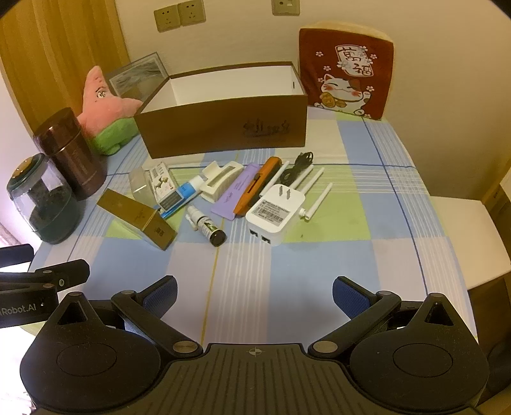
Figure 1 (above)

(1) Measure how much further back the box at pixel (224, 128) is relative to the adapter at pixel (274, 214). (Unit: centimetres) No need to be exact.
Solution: approximately 10 cm
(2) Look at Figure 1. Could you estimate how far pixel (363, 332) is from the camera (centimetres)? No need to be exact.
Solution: approximately 6 cm
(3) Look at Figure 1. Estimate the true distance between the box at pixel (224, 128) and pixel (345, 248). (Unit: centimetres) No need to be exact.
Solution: approximately 31 cm
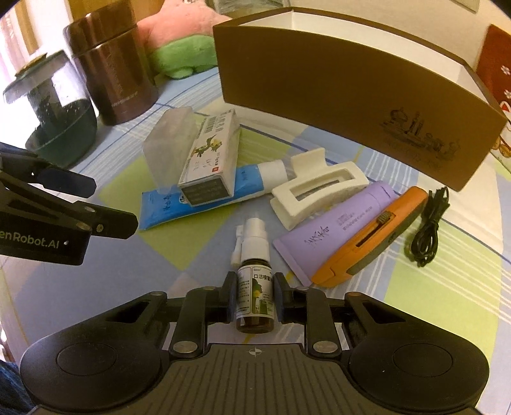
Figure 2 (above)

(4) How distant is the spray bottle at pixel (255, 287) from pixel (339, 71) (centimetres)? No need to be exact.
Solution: approximately 21 cm
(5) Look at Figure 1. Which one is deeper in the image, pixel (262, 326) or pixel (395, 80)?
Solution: pixel (395, 80)
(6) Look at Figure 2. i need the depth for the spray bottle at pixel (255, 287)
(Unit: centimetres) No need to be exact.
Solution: approximately 13 cm
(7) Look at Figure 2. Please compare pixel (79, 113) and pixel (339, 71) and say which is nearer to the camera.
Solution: pixel (339, 71)
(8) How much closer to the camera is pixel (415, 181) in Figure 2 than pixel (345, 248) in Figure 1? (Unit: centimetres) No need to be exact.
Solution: 11 cm
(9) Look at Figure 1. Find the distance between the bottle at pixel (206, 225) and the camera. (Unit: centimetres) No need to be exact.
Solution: approximately 34 cm
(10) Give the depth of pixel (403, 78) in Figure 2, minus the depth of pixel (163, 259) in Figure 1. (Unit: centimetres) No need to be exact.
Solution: -18 cm
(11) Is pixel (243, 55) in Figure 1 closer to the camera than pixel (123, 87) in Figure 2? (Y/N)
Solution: N
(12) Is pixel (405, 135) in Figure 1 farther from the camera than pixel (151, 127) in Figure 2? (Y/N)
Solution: Y
